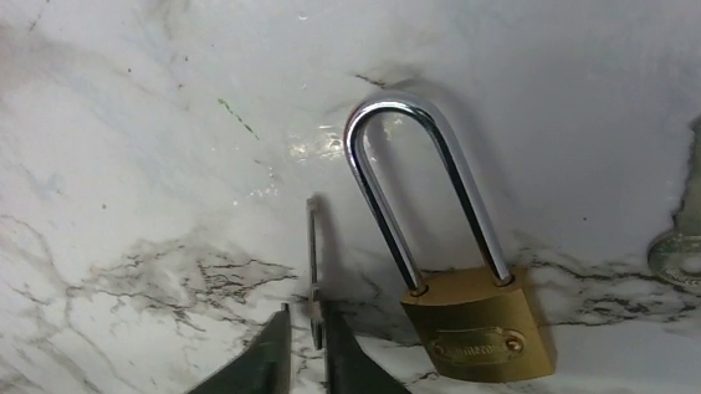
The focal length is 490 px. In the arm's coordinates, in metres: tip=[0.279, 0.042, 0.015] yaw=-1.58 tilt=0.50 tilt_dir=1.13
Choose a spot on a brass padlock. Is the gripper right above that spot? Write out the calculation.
Brass padlock: at (476, 317)
Where the gripper would land: (313, 317)
Error right in the picture ≈ 0.047 m
Error up in the picture ≈ 0.029 m
Picture right, in the arm's axes = (cos(yaw), sin(yaw)) = (cos(-1.58), sin(-1.58)) = (-0.009, -1.000)
Picture up, in the arm's axes = (-sin(yaw), cos(yaw)) = (1.000, -0.009)
Move = error right × picture right + error up × picture up = 0.047 × (-0.009, -1.000) + 0.029 × (1.000, -0.009) = (0.029, -0.047) m
Target = tip + move = (0.279, 0.042) + (0.029, -0.047) = (0.308, -0.005) m
Length of the move = √(0.029² + (-0.047)²) = 0.055 m
Lined up (within 0.02 m)? 0.055 ≥ 0.02, so no
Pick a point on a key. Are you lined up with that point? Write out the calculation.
Key: at (686, 256)
Where the gripper would land: (313, 317)
Error right in the picture ≈ 0.082 m
Error up in the picture ≈ 0.050 m
Picture right, in the arm's axes = (cos(yaw), sin(yaw)) = (cos(-1.58), sin(-1.58)) = (-0.009, -1.000)
Picture up, in the arm's axes = (-sin(yaw), cos(yaw)) = (1.000, -0.009)
Move = error right × picture right + error up × picture up = 0.082 × (-0.009, -1.000) + 0.050 × (1.000, -0.009) = (0.049, -0.082) m
Target = tip + move = (0.279, 0.042) + (0.049, -0.082) = (0.328, -0.040) m
Length of the move = √(0.049² + (-0.082)²) = 0.096 m
Lined up (within 0.02 m)? 0.096 ≥ 0.02, so no
